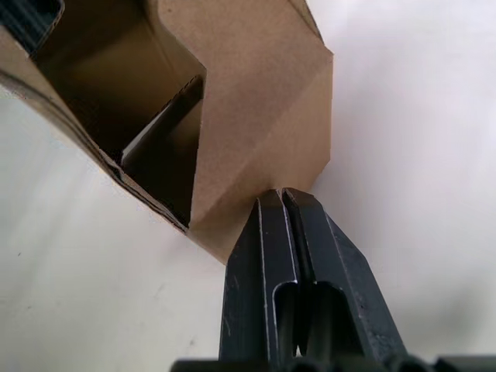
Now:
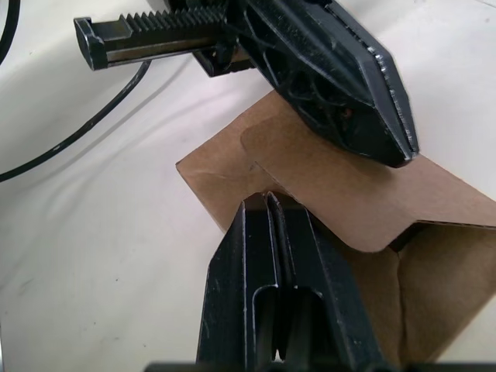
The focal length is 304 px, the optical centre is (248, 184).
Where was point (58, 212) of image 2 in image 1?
out of view
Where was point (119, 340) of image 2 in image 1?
[12, 311]
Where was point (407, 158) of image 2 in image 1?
moved
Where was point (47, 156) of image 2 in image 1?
out of view
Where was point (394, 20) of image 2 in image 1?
out of view
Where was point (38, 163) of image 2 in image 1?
out of view
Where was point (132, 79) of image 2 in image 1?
out of view
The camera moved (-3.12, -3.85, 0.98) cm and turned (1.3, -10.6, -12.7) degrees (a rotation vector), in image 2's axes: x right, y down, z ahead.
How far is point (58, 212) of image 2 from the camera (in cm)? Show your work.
Same point in image 1: out of view, so can't triangulate
Depth ≈ 21.2 cm
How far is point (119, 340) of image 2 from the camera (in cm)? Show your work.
Same point in image 1: (12, 311)
Lens distortion: too large to triangulate
Depth ≈ 15.3 cm
